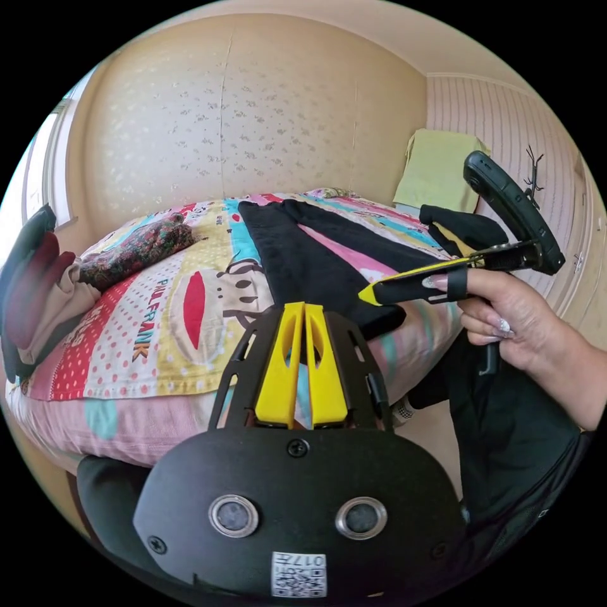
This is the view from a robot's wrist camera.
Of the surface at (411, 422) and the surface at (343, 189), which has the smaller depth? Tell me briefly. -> Looks like the surface at (411, 422).
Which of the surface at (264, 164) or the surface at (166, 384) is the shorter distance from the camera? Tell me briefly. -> Closer: the surface at (166, 384)
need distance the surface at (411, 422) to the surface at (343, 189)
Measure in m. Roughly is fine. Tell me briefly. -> Just about 2.2 meters.
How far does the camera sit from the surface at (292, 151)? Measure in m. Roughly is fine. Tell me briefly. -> Its depth is about 1.4 meters.
